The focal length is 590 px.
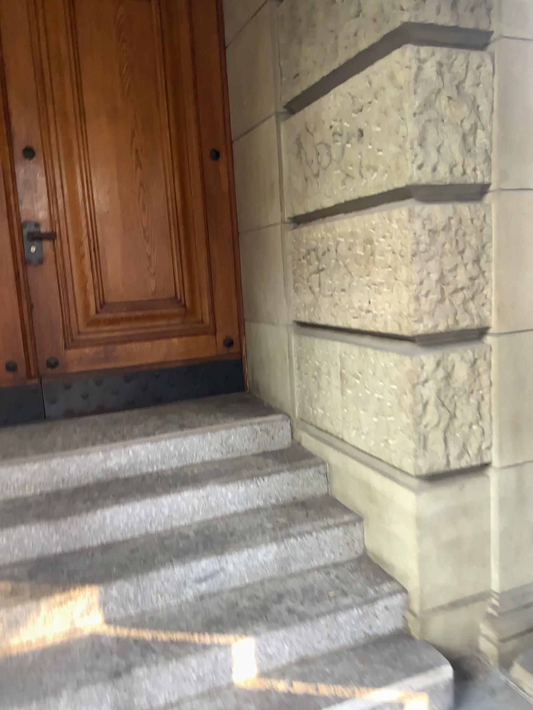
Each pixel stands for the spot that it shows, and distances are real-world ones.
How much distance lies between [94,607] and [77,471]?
2.15ft

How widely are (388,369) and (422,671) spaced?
104 cm

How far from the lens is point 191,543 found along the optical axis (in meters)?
2.38

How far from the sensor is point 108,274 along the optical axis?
3270 millimetres

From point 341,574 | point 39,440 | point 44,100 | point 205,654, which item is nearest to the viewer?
point 205,654

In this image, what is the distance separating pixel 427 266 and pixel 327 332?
64 cm

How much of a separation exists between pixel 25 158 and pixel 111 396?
133 centimetres

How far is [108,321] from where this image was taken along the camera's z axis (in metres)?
3.30

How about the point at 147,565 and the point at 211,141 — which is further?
the point at 211,141

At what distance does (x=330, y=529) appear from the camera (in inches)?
96.9

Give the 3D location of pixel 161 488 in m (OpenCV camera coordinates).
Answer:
(-0.47, 0.63, 2.64)

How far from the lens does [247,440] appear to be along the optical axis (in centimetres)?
293

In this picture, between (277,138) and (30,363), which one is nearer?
(277,138)

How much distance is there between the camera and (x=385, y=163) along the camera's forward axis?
6.84ft

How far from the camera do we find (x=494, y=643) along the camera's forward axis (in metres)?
2.23

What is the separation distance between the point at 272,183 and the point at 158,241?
0.81 m

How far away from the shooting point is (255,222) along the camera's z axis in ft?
10.4

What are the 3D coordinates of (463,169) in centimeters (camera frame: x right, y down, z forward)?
(69, -62, 205)

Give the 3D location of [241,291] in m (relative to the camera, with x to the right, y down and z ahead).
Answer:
(-0.14, -0.34, 3.58)

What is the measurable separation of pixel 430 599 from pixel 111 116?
111 inches

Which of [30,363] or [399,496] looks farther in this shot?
[30,363]

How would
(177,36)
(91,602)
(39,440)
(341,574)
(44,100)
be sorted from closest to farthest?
(91,602)
(341,574)
(39,440)
(44,100)
(177,36)

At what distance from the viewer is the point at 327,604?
7.13 feet
